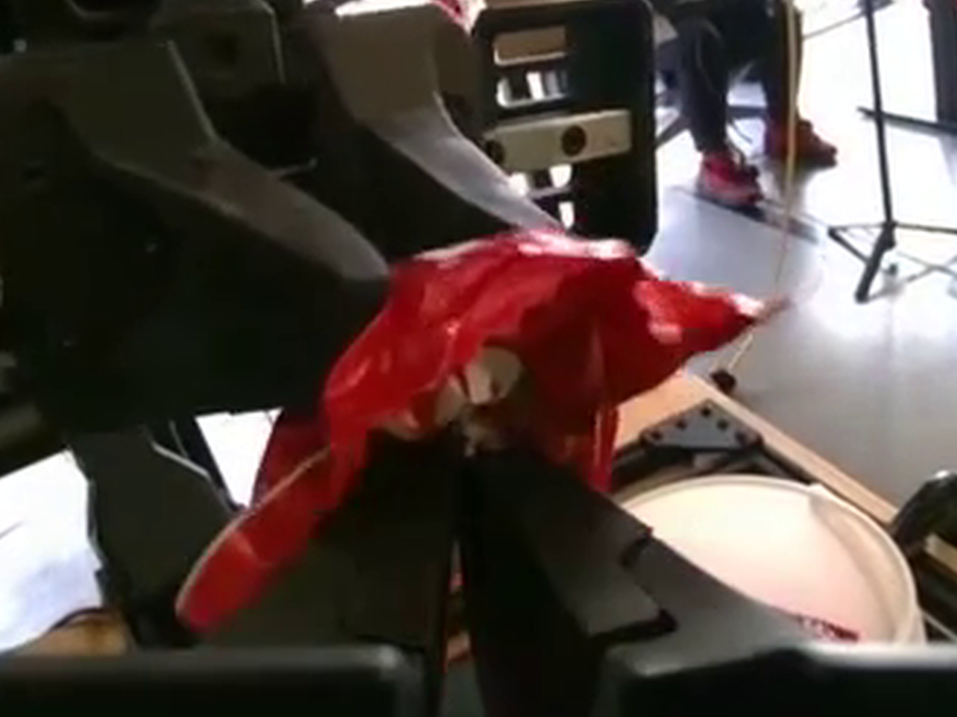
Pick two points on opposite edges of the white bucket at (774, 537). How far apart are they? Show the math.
Actual size: about 12.4 cm
Edge pixels: (651, 488), (914, 594)
Size in pixels = sqrt((914 - 651)^2 + (594 - 488)^2) = 284 px
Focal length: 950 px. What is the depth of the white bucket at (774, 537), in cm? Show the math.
Distance from the camera = focal length * actual size / size in pixels = 950 * 12.4 / 284 = 41.5 cm
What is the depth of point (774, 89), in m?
2.36
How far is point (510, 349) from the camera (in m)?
0.09
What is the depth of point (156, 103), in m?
0.13
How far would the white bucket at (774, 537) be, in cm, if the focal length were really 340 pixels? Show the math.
Distance from the camera = focal length * actual size / size in pixels = 340 * 12.4 / 284 = 14.8 cm
